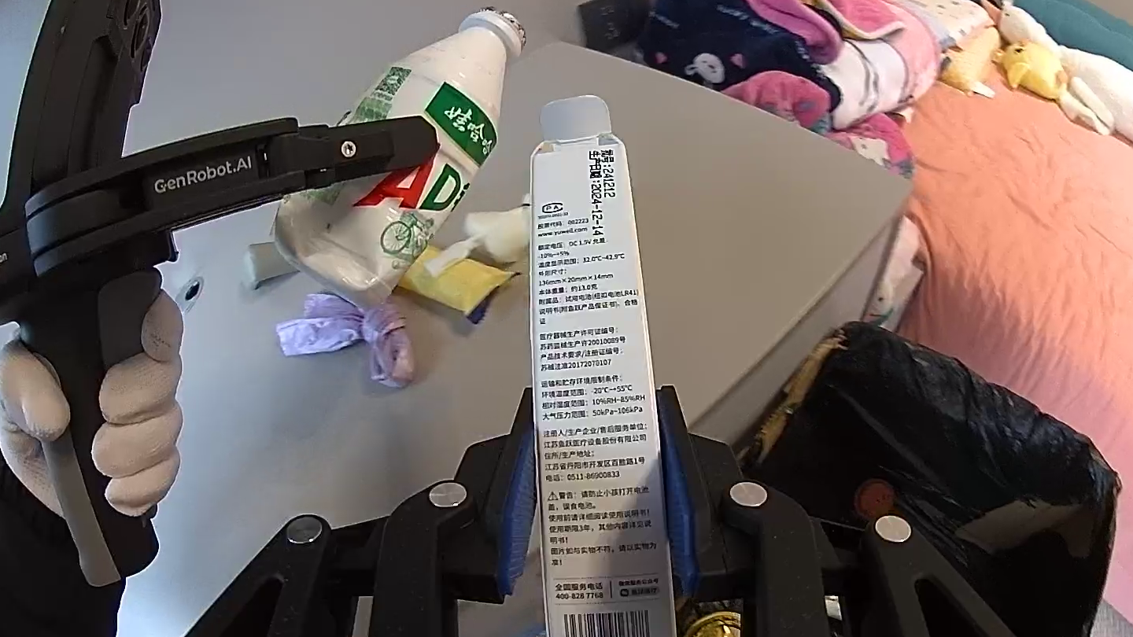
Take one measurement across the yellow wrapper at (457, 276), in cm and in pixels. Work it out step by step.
True size ≈ 3.3 cm
Opposite edges: (444, 304), (466, 259)
Size in the image = √((466 - 444)² + (304 - 259)²) = 50 px
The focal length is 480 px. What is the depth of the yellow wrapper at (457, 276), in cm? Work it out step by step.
Distance from the camera = focal length · true size / size in the image = 480 · 3.3 / 50 = 31.7 cm
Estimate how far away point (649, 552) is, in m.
0.087
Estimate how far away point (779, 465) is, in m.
0.385
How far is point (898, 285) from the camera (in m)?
0.602
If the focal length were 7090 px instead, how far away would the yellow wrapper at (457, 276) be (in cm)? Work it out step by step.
Distance from the camera = focal length · true size / size in the image = 7090 · 3.3 / 50 = 467.9 cm
